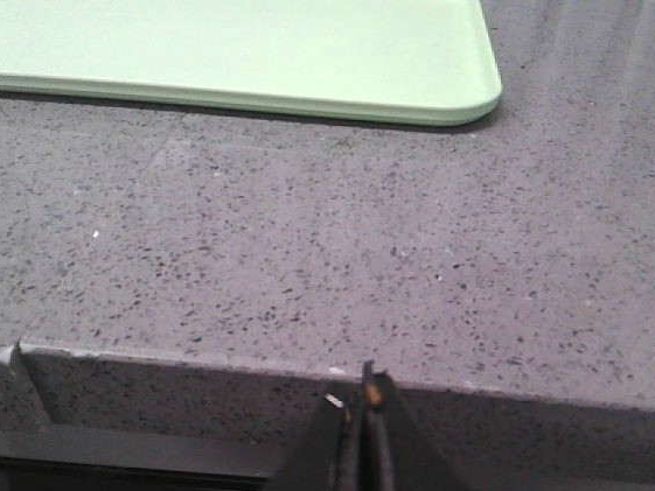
The green tray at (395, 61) is at a depth of 0.364 m.
Relative to where the jaws point in the wrist view, the green tray is 0.065 m up.
Compared with the jaws, the green tray is off to the right.
